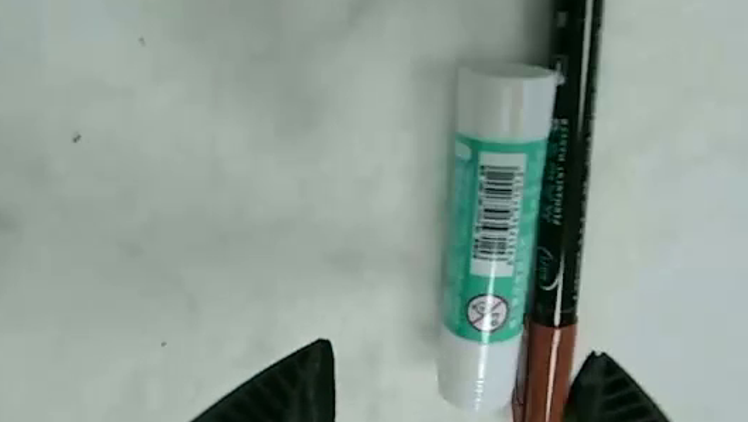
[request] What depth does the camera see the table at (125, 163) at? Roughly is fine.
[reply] 17 centimeters.
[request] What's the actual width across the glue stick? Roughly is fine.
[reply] 2 centimeters.
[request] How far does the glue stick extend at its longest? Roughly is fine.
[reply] 9 centimeters.
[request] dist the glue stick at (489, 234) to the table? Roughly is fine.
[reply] 10 centimeters.
